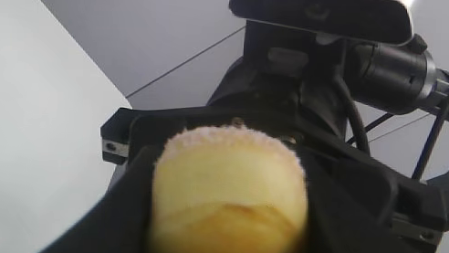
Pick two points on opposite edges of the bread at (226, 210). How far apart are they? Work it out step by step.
True span ≈ 3.0 cm
Edge pixels: (151, 210), (308, 210)
Span in pixels = 308 - 151 = 157 px
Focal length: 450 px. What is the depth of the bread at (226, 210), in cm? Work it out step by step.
Depth = focal length * true span / span in pixels = 450 * 3.0 / 157 = 8.6 cm
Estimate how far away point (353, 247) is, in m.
0.074
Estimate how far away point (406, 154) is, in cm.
101.4
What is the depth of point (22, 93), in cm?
54.3
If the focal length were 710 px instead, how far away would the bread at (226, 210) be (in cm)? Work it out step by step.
Depth = focal length * true span / span in pixels = 710 * 3.0 / 157 = 13.6 cm
